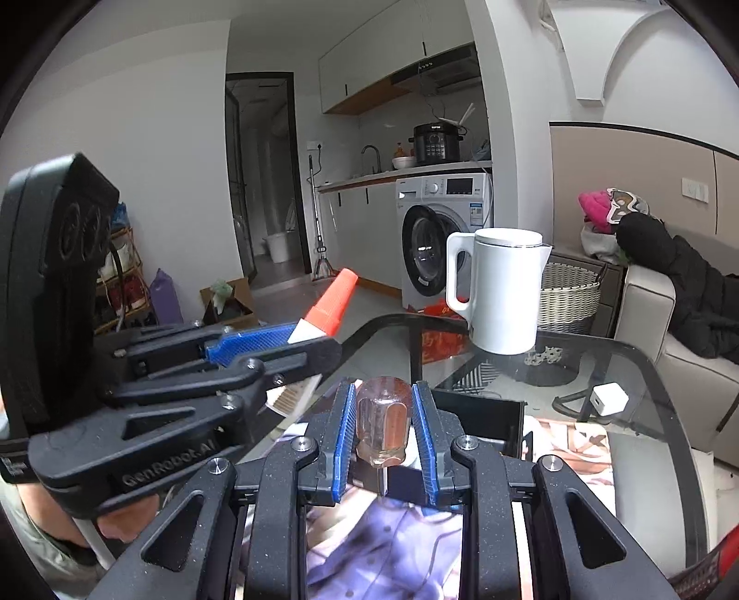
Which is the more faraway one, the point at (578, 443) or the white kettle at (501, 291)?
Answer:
the white kettle
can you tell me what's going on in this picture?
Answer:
two black grippers with blue pads are working over a glass table in a small apartment, one holding something with an orange tip and the other a clear brownish piece, with a white kettle nearby and a kitchen area behind.
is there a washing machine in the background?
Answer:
yes, there's a front-loading washing machine under the counter.
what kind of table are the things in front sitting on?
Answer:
they're on a dark-framed glass table with rounded corners.
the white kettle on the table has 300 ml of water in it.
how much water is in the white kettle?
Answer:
it has 300 ml of water in it.
